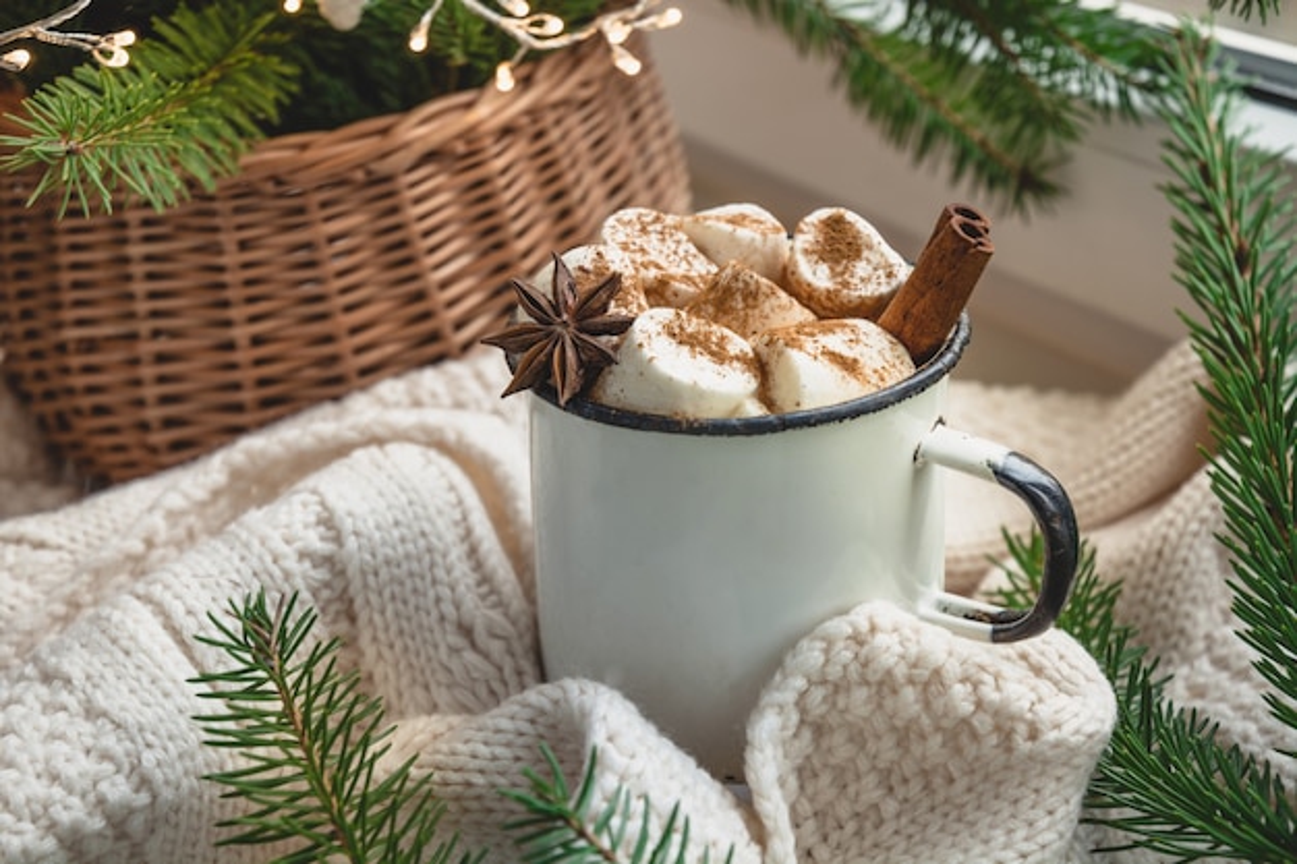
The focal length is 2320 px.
Question: Give an estimate of the overall length of the blue mug rim. Tell me briefly.
Answer: I'd put the blue mug rim at 82 mm.

Question: What width must the gripper clear to close on the cinnamon stick? Tell me briefly.
Answer: Just about 12 mm.

Question: Planning a pinch grasp on the star anise: how wide is it? Tell me briefly.
Answer: Probably around 32 mm.

